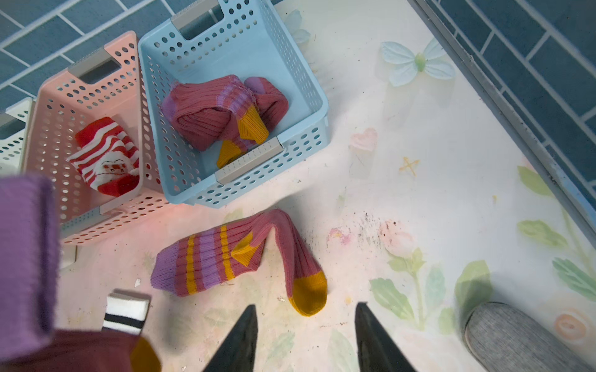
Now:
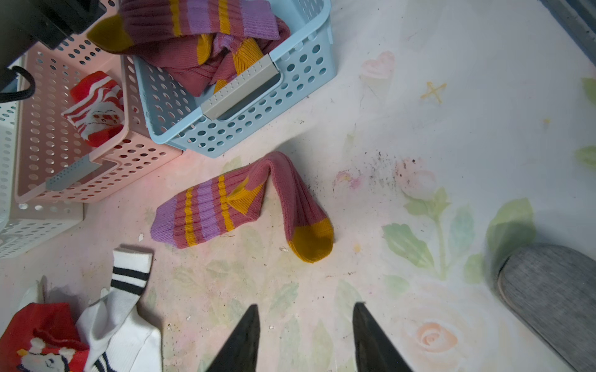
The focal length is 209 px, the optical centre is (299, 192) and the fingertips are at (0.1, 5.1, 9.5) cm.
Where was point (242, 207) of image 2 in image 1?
[245, 259]
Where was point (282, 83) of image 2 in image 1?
[284, 153]
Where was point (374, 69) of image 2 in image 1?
[361, 141]
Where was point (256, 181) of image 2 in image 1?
[259, 237]
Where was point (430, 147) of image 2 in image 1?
[407, 212]
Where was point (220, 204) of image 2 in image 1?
[221, 253]
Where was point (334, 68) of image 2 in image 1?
[328, 139]
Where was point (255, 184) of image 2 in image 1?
[259, 240]
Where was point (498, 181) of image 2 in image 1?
[462, 245]
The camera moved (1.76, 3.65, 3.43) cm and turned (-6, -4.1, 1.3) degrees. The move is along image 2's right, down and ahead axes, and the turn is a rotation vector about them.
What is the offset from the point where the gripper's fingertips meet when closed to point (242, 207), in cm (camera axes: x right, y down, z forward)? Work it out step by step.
In image 1: (245, 259)
Lens distortion: small, but non-square pixels can throw off triangulation
Depth: about 24.4 cm
Right of the camera: about -6.7 cm
Down from the camera: about 1.6 cm
Offset = (right, down, depth) - fingertips = (-6.7, 1.6, 24.4) - (0.1, 5.1, 9.5) = (-6.8, -3.5, 14.9) cm
Between the fingers? no
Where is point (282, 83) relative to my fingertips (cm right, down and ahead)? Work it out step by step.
In image 1: (284, 153)
Lens distortion: small, but non-square pixels can throw off triangulation
Depth: about 22.7 cm
Right of the camera: about -1.9 cm
Down from the camera: about -11.0 cm
Offset = (right, down, depth) - fingertips = (-1.9, -11.0, 22.7) - (0.1, 5.1, 9.5) = (-2.0, -16.1, 13.2) cm
Between the fingers? no
